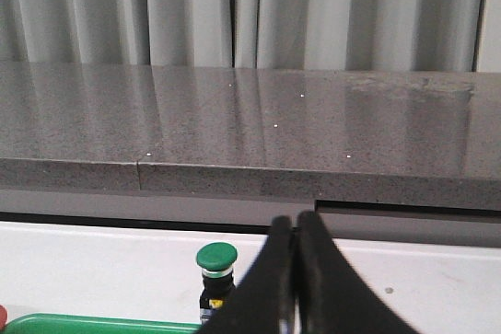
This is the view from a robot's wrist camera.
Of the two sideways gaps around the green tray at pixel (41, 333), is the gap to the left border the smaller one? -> Yes
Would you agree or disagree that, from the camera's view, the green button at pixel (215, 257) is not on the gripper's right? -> Agree
